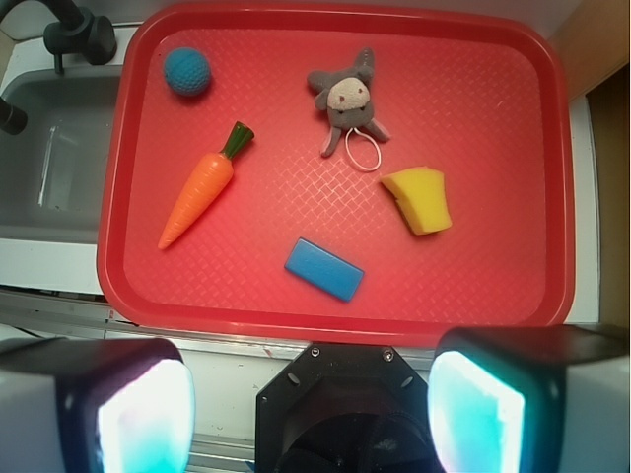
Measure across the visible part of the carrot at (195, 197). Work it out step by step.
Physical size ≈ 12.6 cm
Edge pixels: (162, 248), (244, 125)
Size in pixels = √((244 - 162)² + (248 - 125)²) = 148 px
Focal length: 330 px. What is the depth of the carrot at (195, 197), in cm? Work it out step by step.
Depth = focal length × physical size / size in pixels = 330 × 12.6 / 148 = 28.1 cm
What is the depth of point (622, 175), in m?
0.255
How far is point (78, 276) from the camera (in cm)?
29.6
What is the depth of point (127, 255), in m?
0.289
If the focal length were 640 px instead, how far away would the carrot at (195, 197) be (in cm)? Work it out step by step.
Depth = focal length × physical size / size in pixels = 640 × 12.6 / 148 = 54.5 cm
